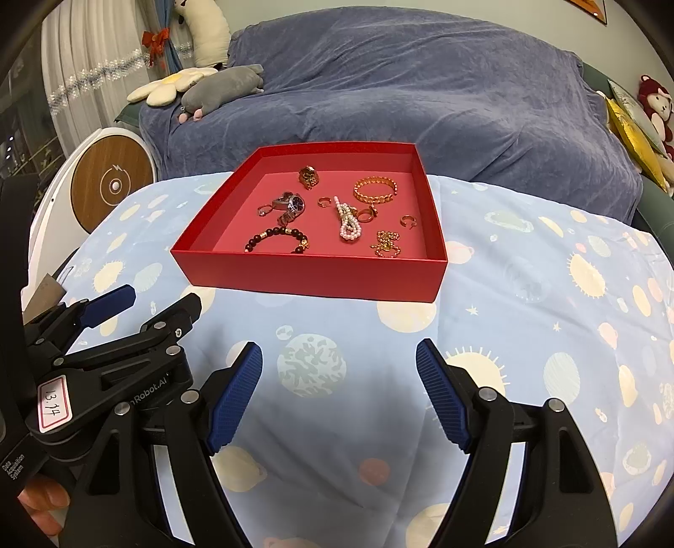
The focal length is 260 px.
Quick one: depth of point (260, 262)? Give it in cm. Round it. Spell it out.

Twenty centimetres.

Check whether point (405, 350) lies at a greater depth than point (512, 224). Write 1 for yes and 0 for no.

0

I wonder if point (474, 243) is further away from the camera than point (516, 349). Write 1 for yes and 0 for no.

1

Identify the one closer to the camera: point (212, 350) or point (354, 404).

Point (354, 404).

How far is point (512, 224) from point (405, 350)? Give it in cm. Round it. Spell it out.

Twenty-two centimetres.

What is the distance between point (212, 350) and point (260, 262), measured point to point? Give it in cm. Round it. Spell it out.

Nine centimetres.

